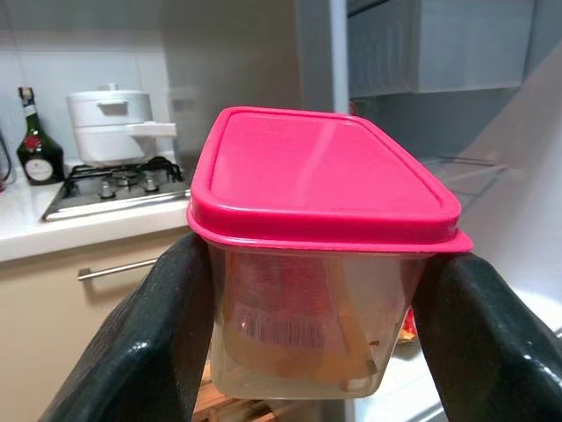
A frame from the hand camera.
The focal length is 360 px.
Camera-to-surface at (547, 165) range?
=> 44.4 centimetres
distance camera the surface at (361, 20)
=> 42.6 centimetres
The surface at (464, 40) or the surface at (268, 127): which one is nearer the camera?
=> the surface at (268, 127)
